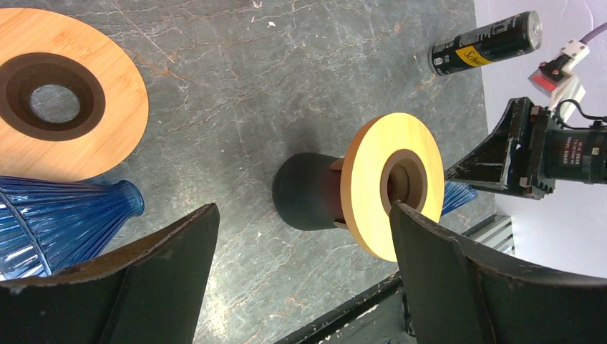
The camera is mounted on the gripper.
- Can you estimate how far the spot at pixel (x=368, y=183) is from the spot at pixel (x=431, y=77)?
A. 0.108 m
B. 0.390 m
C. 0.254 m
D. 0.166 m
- B. 0.390 m
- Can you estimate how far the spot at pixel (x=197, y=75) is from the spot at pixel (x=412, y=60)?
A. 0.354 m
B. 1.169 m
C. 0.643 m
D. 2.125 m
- A. 0.354 m
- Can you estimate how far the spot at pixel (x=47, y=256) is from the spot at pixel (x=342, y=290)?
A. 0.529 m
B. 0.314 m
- B. 0.314 m
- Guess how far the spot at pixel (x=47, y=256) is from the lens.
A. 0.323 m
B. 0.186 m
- B. 0.186 m
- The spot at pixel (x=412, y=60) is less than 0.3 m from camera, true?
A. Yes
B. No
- B. No
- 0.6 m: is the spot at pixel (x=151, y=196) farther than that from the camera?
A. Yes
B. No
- B. No
